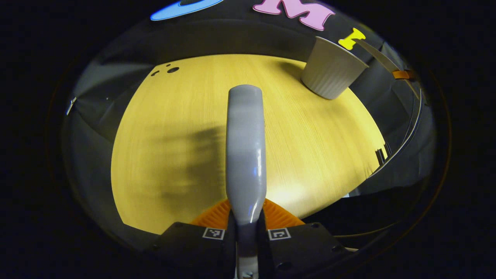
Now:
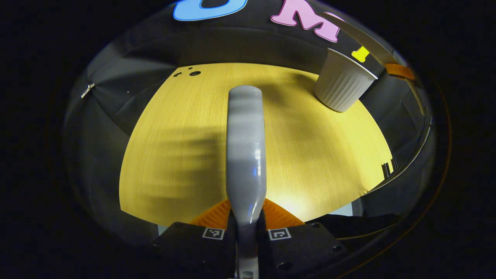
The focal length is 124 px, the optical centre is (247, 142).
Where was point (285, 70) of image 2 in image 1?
[269, 59]
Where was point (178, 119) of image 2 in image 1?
[160, 120]
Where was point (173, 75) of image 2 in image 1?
[151, 74]
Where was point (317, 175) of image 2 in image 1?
[311, 166]
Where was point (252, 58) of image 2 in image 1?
[233, 49]
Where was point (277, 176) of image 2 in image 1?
[270, 171]
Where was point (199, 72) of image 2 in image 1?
[177, 68]
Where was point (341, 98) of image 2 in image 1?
[330, 86]
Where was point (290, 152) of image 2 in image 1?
[281, 145]
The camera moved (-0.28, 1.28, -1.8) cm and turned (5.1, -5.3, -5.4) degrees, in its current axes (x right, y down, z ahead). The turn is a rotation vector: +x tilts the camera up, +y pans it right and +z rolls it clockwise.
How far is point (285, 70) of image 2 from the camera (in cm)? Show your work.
Same point in image 1: (269, 59)
Lens distortion: too large to triangulate
Depth by eye ≈ 52.8 cm
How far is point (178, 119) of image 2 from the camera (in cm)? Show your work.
Same point in image 1: (160, 120)
Lens distortion: too large to triangulate
Depth by eye ≈ 30.8 cm
